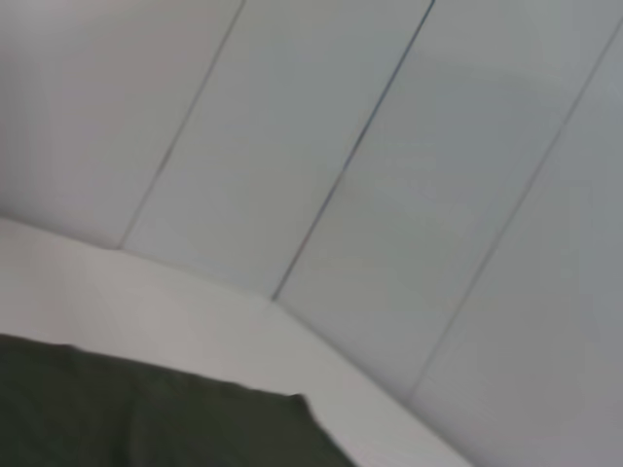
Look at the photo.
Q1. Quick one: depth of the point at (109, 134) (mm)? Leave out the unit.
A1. 946

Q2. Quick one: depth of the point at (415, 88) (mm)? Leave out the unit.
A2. 1237

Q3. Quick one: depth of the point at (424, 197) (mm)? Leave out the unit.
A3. 1159

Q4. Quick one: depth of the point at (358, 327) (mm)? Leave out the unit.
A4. 1175

